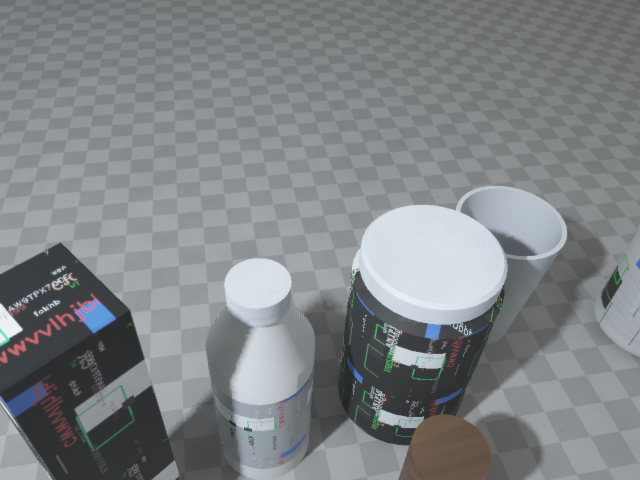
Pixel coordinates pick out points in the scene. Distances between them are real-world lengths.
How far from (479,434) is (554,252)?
126 millimetres

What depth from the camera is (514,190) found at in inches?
15.22

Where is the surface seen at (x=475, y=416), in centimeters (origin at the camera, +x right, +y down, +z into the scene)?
(10.2, 11.6, 37.6)

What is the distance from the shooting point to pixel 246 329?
0.261 metres

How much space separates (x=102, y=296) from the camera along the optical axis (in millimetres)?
193

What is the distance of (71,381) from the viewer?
0.187 metres

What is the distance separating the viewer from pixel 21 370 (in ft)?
0.562

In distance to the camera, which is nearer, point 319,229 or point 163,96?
point 319,229

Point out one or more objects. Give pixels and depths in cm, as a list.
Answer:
- bottle [261, 371]: 26.7 cm

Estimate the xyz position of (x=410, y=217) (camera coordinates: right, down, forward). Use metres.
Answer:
(0.049, -0.012, 0.308)

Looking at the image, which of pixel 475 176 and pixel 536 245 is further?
pixel 475 176

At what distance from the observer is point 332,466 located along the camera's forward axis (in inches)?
13.69

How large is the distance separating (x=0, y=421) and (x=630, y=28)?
2.992ft

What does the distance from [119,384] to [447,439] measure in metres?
0.159

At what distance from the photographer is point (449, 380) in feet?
1.005

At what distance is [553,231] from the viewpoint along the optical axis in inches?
14.65

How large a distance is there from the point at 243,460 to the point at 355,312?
0.110 m

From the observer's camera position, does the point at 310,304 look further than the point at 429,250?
Yes
